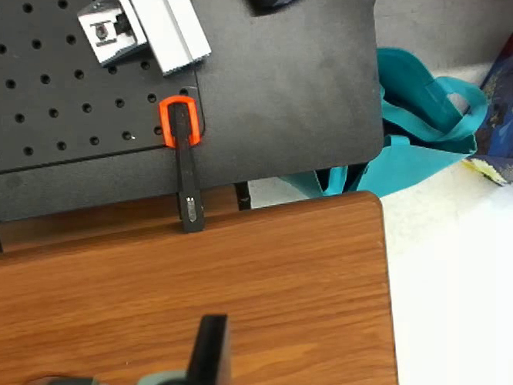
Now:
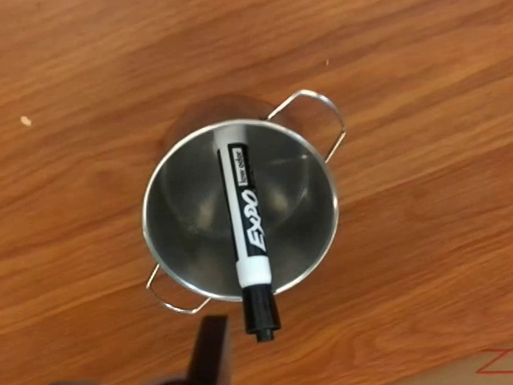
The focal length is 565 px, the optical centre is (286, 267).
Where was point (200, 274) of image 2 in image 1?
out of view
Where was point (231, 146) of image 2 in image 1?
out of view
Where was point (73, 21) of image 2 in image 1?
out of view
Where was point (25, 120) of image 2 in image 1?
out of view
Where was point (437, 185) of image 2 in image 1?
out of view
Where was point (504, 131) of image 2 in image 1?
out of view
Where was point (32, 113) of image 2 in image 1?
out of view
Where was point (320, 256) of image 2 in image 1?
out of view
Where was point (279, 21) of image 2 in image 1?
[99, 337]
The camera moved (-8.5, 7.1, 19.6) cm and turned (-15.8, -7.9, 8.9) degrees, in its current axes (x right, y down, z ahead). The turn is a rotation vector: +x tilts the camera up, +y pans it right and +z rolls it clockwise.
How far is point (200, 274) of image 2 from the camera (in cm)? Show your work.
In image 1: out of view, so can't triangulate
Depth by eye ~ 29.6 cm
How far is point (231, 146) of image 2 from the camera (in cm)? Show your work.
In image 1: out of view, so can't triangulate
Depth by eye ~ 29.5 cm
